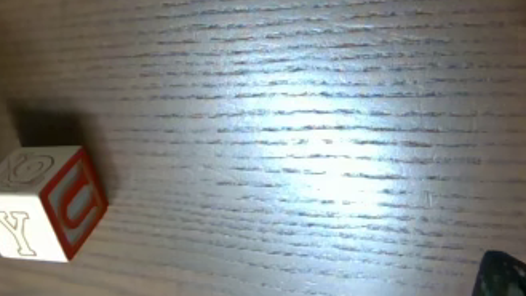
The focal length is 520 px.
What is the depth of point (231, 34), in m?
0.147
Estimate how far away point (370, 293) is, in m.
0.176
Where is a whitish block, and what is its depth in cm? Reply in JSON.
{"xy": [39, 199], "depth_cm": 16.3}
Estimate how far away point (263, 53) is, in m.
0.146
